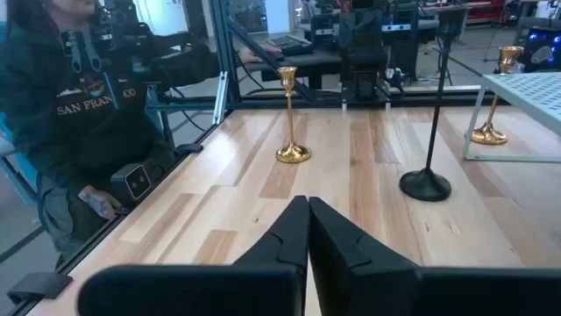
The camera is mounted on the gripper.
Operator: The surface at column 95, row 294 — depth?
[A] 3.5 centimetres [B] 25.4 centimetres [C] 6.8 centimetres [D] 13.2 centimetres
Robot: A
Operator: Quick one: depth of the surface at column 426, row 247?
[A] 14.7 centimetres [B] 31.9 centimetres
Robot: B
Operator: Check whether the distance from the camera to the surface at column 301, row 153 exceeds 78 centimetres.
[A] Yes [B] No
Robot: B
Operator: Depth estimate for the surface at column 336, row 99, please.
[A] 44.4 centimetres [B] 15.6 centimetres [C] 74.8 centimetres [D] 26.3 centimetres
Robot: C
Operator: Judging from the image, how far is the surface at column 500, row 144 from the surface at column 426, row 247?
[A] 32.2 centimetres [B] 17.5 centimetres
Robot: A
